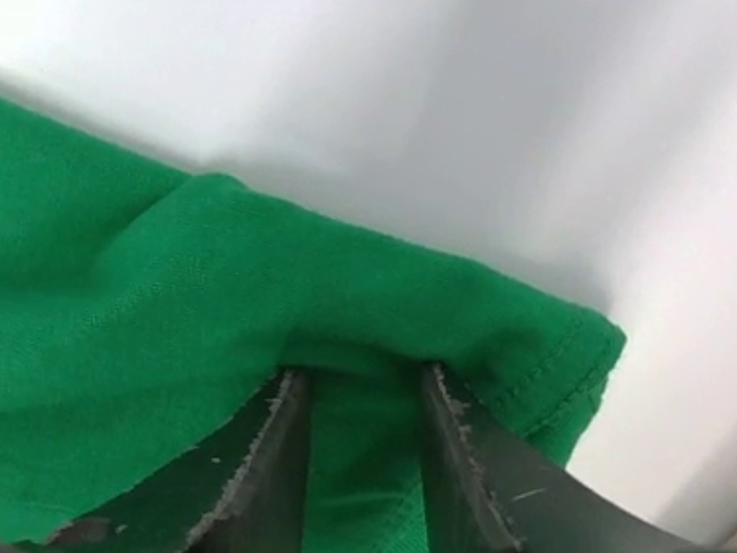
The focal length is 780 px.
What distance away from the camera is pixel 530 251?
15.0 cm

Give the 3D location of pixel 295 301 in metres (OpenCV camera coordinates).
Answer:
(-0.013, 0.003, 0.138)

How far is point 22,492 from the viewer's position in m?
0.147

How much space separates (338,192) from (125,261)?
3.9cm

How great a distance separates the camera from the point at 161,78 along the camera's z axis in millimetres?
134

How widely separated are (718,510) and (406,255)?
0.316 feet

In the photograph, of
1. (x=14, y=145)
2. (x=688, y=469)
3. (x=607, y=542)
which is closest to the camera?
(x=607, y=542)

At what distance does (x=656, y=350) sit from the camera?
0.528 feet

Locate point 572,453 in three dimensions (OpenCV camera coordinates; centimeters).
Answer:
(4.3, 3.6, 16.2)

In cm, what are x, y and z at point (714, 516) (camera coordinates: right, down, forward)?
(7.8, 5.3, 17.2)

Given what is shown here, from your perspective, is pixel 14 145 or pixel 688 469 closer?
pixel 14 145

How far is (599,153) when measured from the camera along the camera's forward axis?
147mm

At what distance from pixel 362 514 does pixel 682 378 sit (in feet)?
0.239

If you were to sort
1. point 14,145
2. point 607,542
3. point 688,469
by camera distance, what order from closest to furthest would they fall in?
point 607,542, point 14,145, point 688,469

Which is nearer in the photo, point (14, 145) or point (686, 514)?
point (14, 145)

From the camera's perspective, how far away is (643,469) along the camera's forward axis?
0.169m

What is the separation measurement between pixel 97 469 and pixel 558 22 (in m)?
0.117

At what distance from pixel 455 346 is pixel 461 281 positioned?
0.012 metres

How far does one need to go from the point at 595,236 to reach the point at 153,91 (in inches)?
3.33

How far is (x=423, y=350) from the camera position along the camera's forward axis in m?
0.145

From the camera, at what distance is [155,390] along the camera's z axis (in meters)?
0.144

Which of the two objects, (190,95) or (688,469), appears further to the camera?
(688,469)

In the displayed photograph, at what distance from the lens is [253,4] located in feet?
0.436
